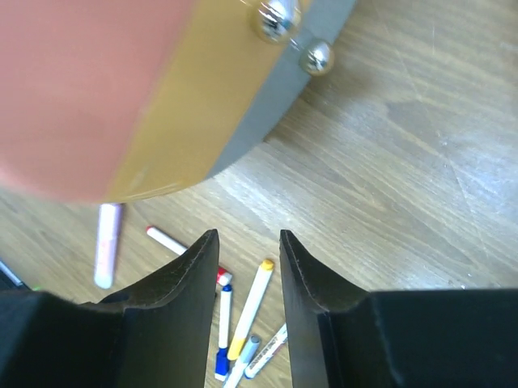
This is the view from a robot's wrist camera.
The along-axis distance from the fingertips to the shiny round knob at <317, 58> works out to 12 cm.
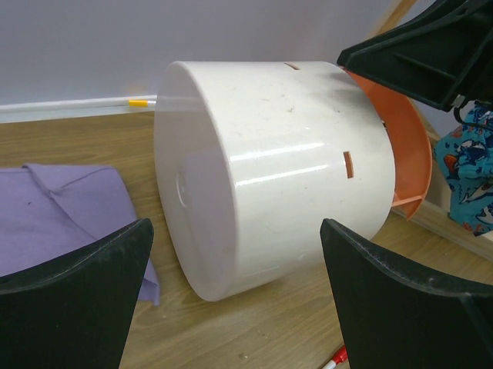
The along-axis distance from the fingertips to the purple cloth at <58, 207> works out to 12 cm.
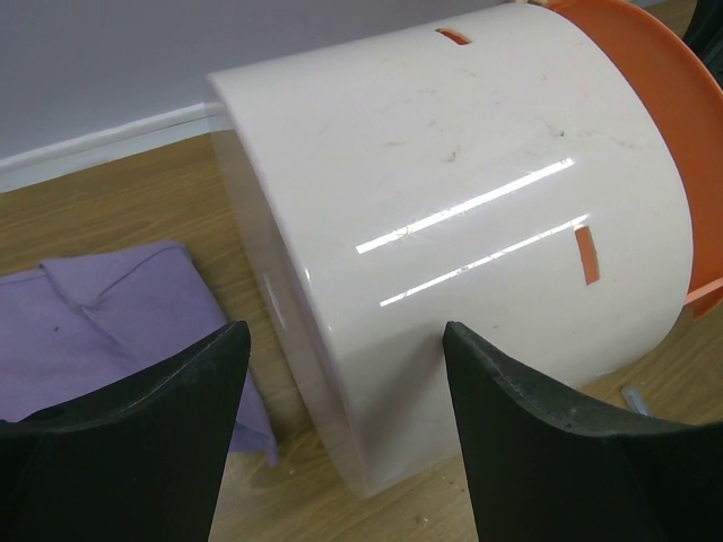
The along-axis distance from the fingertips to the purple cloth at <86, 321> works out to 10 cm.
